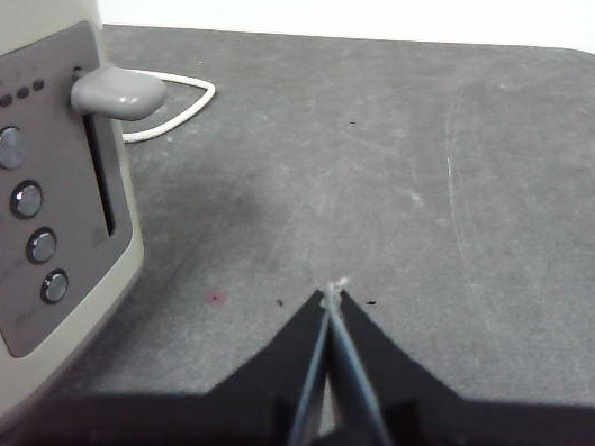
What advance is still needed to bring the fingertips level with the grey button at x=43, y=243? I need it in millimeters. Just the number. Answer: 57
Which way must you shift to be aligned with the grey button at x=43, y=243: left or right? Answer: left
